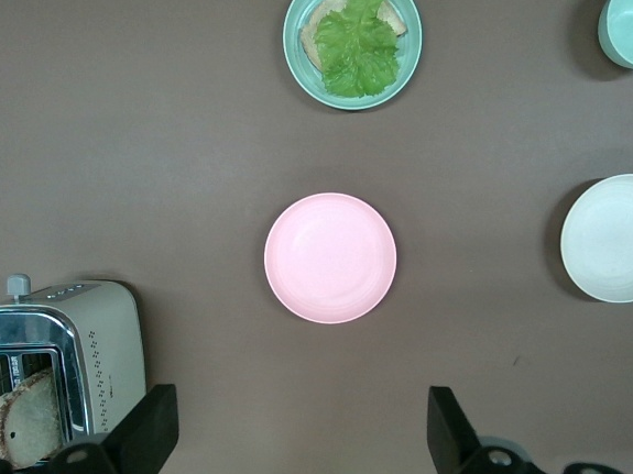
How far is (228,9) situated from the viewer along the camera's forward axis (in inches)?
25.15

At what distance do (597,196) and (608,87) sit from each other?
0.166 meters

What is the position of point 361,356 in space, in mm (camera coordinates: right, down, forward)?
(73, 195, 684)

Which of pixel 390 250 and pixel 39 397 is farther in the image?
pixel 390 250

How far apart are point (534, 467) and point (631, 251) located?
0.691 meters

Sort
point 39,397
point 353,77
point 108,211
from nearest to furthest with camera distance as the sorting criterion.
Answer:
point 39,397, point 353,77, point 108,211

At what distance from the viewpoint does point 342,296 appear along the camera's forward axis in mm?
670

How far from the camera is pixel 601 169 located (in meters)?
0.647

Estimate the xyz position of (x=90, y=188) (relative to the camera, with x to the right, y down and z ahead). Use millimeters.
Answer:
(-348, -74, 668)

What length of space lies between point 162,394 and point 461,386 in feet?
2.122

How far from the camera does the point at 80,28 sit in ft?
2.121

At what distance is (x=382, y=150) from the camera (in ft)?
2.145

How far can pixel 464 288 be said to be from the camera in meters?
0.670

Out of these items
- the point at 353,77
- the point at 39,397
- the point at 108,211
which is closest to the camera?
the point at 39,397

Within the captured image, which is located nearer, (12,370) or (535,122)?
(12,370)

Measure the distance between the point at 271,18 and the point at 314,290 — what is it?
414 mm

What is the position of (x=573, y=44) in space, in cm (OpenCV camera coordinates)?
(38.4, -28.8, 63.2)

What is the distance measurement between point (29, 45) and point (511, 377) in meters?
0.907

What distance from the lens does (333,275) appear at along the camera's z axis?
2.194ft

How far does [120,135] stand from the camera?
0.660 metres

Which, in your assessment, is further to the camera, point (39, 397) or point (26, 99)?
point (26, 99)

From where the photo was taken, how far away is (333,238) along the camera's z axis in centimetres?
66.4

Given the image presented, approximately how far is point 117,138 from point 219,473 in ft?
1.870
